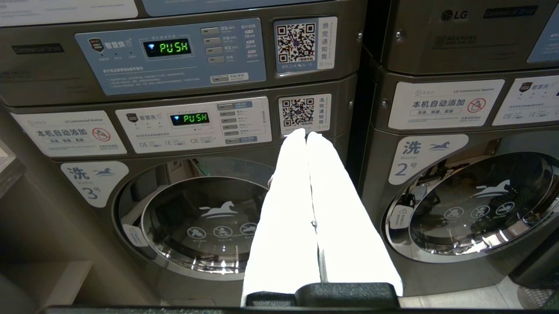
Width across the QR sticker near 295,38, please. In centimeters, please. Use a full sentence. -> A gripper closing on the QR sticker near 295,38 needs an opening of about 6.4 centimeters.
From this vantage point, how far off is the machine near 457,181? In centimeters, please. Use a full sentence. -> In this image, the depth of the machine near 457,181 is roughly 73.1 centimeters.
